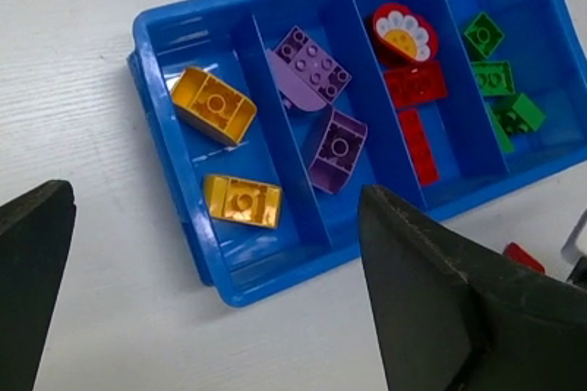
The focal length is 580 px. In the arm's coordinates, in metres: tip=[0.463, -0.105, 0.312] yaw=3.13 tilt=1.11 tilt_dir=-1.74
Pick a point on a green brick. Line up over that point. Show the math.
Green brick: at (483, 37)
Where the gripper would land: (113, 230)
Error right in the image ≈ 0.317 m
Error up in the image ≈ 0.172 m
Image right, in the arm's axes = (cos(yaw), sin(yaw)) = (cos(3.13), sin(3.13)) = (-1.000, 0.012)
Image up, in the arm's axes = (-sin(yaw), cos(yaw)) = (-0.012, -1.000)
Move = error right · image right + error up · image up = 0.317 · (-1.000, 0.012) + 0.172 · (-0.012, -1.000) = (-0.319, -0.168) m
Target = tip + move = (0.463, -0.105) + (-0.319, -0.168) = (0.144, -0.273) m
Distance to move = √((-0.319)² + (-0.168)²) = 0.361 m
Already lined up (within 0.02 m)? 0.361 ≥ 0.02, so no
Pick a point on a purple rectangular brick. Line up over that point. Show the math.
Purple rectangular brick: at (334, 148)
Where the gripper would land: (113, 230)
Error right in the image ≈ 0.162 m
Error up in the image ≈ 0.062 m
Image right, in the arm's axes = (cos(yaw), sin(yaw)) = (cos(3.13), sin(3.13)) = (-1.000, 0.012)
Image up, in the arm's axes = (-sin(yaw), cos(yaw)) = (-0.012, -1.000)
Move = error right · image right + error up · image up = 0.162 · (-1.000, 0.012) + 0.062 · (-0.012, -1.000) = (-0.163, -0.060) m
Target = tip + move = (0.463, -0.105) + (-0.163, -0.060) = (0.300, -0.165) m
Distance to move = √((-0.163)² + (-0.060)²) = 0.174 m
Already lined up (within 0.02 m)? 0.174 ≥ 0.02, so no
